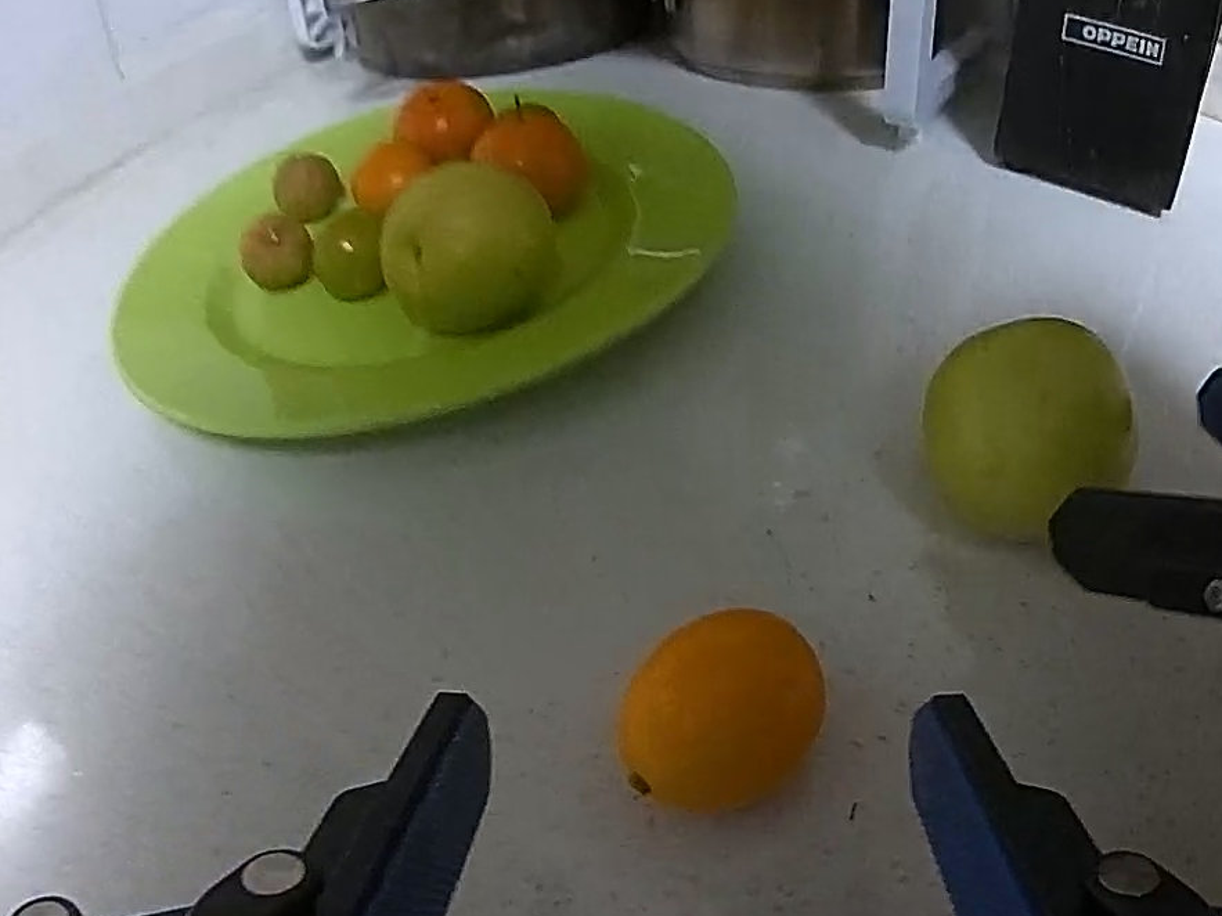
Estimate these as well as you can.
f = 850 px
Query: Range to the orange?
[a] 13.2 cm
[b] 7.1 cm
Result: a
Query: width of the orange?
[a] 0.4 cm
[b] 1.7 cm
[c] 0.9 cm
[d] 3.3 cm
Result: d
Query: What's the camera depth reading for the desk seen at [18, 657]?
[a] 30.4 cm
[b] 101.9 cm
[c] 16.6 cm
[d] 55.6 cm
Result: c
